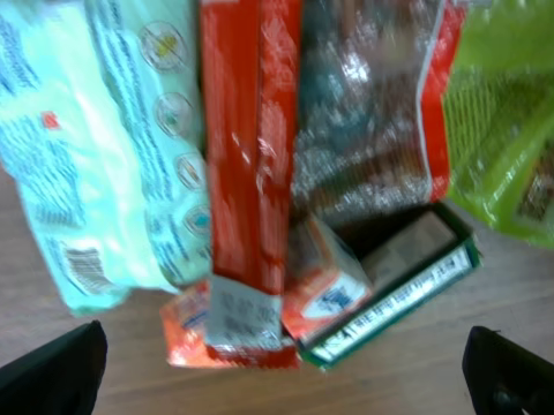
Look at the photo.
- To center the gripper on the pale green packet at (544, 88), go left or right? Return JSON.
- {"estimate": "right"}
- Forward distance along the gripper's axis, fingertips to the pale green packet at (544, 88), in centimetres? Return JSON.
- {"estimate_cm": 6.6}
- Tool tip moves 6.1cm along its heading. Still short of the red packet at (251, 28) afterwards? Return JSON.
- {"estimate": false}
